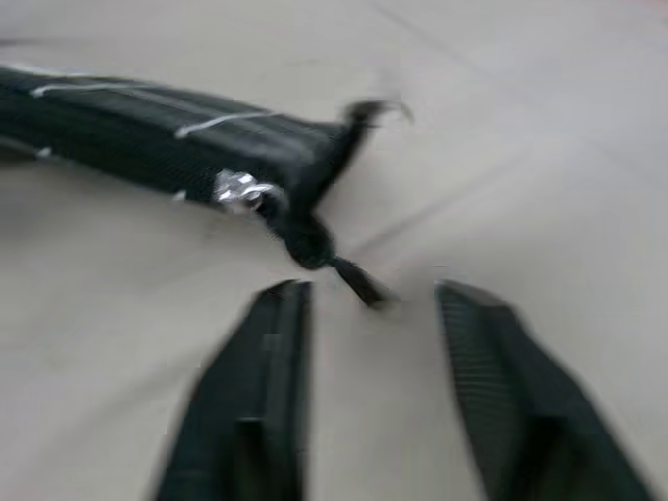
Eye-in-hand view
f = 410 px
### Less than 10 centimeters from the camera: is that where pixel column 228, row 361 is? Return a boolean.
True

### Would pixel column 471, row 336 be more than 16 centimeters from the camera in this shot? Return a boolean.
False

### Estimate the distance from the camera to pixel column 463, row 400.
The depth is 8 centimeters.

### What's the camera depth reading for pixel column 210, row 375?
The camera is 6 centimeters from pixel column 210, row 375.

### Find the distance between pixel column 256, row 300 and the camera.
Maybe 8 centimeters.

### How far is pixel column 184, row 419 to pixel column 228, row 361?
Just about 1 centimeter.

